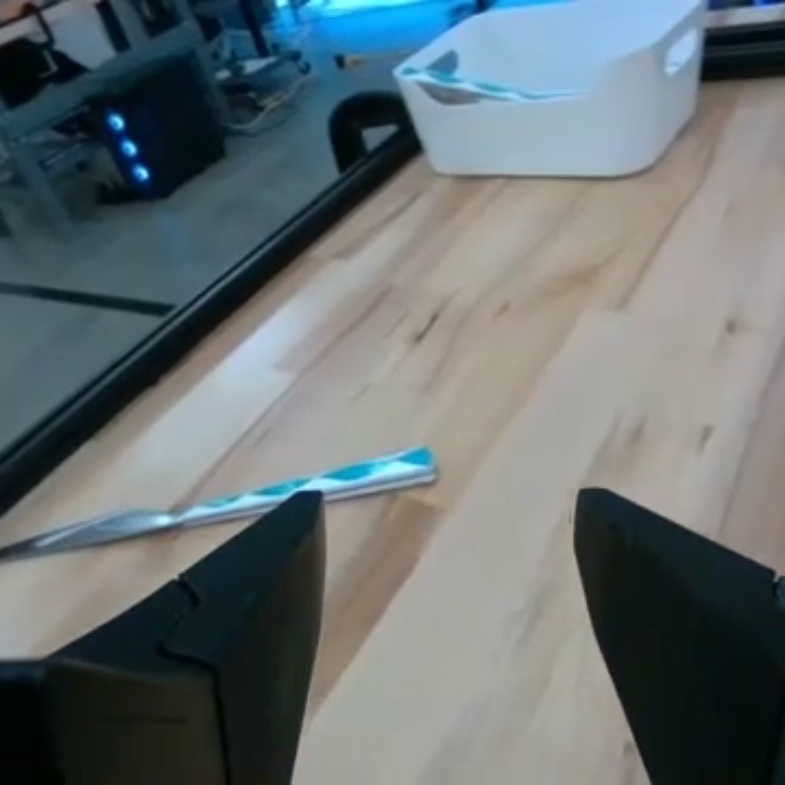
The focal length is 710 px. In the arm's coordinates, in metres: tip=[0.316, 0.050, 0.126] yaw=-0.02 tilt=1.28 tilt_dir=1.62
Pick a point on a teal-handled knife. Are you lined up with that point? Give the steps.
Teal-handled knife: at (406, 469)
Going straight down, the gripper lands: below the picture
Gap right in the picture ≈ -0.032 m
Gap up in the picture ≈ 0.154 m
Picture right, in the arm's axes = (cos(yaw), sin(yaw)) = (cos(-0.02), sin(-0.02)) = (1.000, -0.020)
Picture up, in the arm's axes = (-sin(yaw), cos(yaw)) = (0.020, 1.000)
Move = gap right × picture right + gap up × picture up = -0.032 × (1.000, -0.020) + 0.154 × (0.020, 1.000) = (-0.029, 0.155) m
New position = tip + move = (0.316, 0.050) + (-0.029, 0.155) = (0.287, 0.205) m
Length of the move = √((-0.029)² + 0.155²) = 0.158 m
Lined up (within 0.02 m)? 0.158 ≥ 0.02, so no
